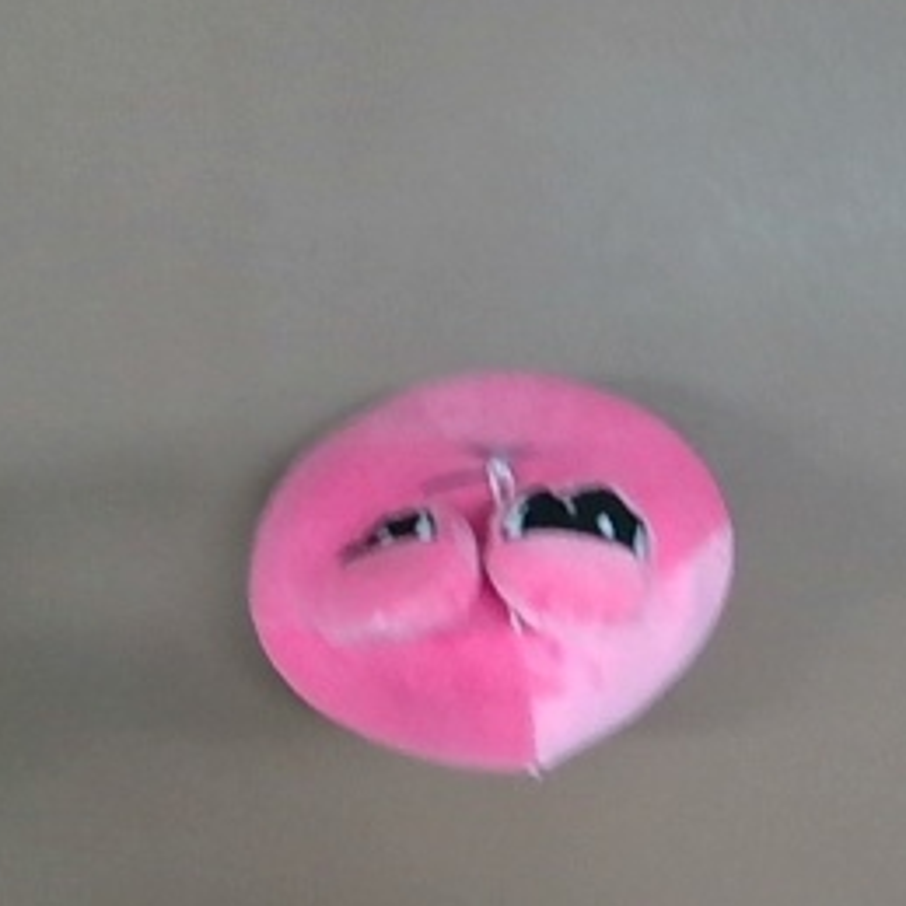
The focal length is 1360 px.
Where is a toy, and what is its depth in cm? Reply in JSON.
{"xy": [494, 557], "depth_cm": 43.6}
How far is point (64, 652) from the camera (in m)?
0.62
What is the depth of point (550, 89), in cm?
58.2
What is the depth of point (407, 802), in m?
0.62
